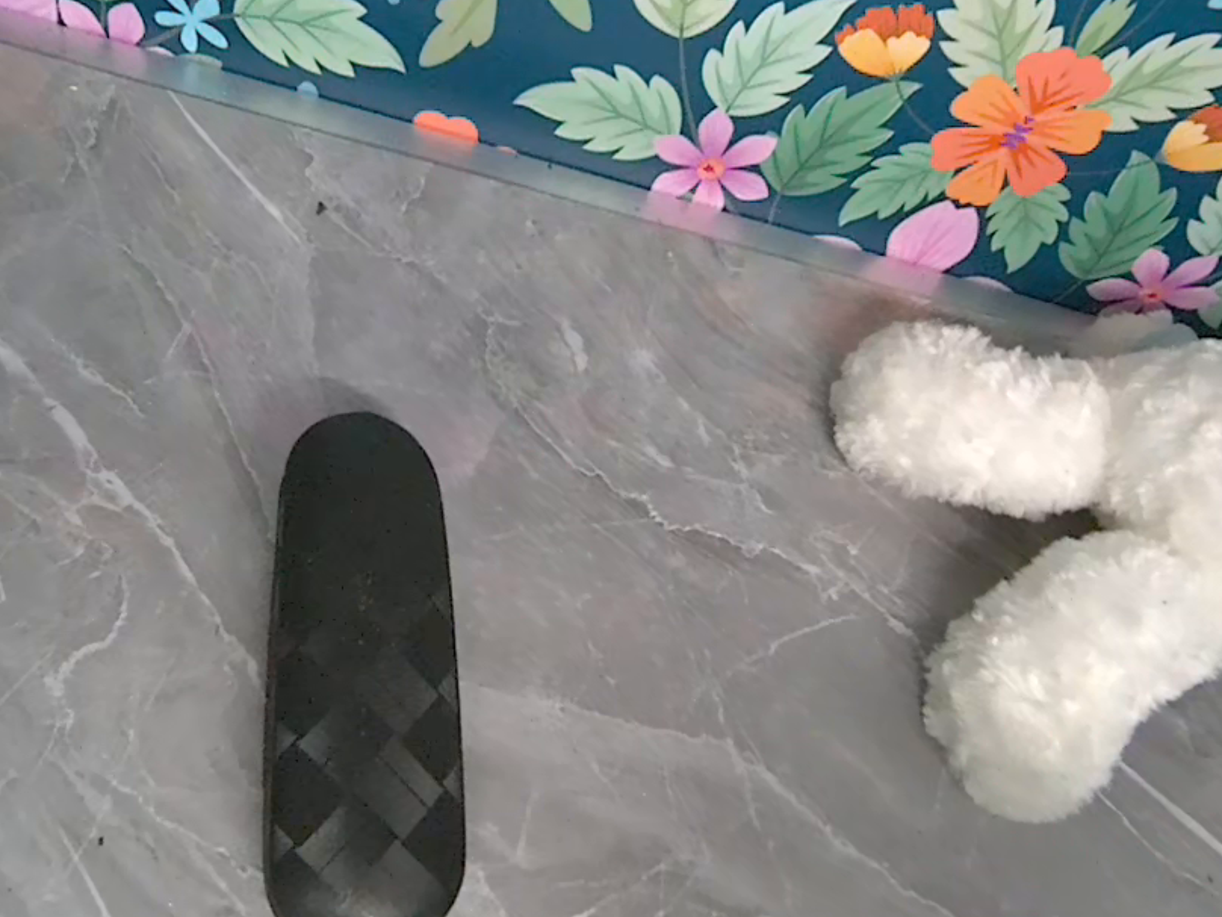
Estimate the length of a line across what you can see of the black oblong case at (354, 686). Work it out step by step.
Actual size: about 5.8 cm
Edges: (267, 688), (456, 685)
Size in the image = sqrt((456 - 267)^2 + (688 - 685)^2) = 189 px
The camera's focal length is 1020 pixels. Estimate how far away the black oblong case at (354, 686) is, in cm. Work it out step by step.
Distance from the camera = focal length * actual size / size in the image = 1020 * 5.8 / 189 = 31.3 cm
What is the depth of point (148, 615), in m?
0.34
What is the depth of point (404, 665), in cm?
32.3
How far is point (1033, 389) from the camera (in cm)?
39.9
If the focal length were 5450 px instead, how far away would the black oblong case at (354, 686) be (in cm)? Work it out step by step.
Distance from the camera = focal length * actual size / size in the image = 5450 * 5.8 / 189 = 167.2 cm
